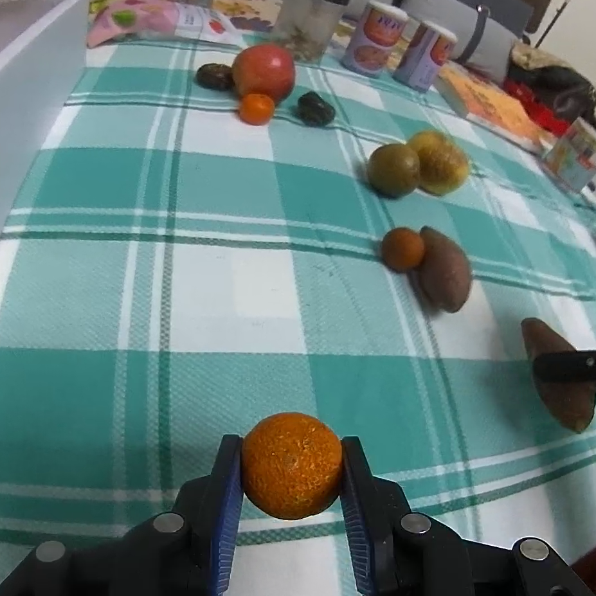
To place the small orange at 291,452 at the green-and-white checked cloth at 188,278, the robot would have to move it horizontally to the left in the image.
Relative to the small orange at 291,452, the green-and-white checked cloth at 188,278 in camera depth is farther.
Along the image's vertical axis, the small orange at 291,452 is displaced from the green-and-white checked cloth at 188,278 in this direction: down.
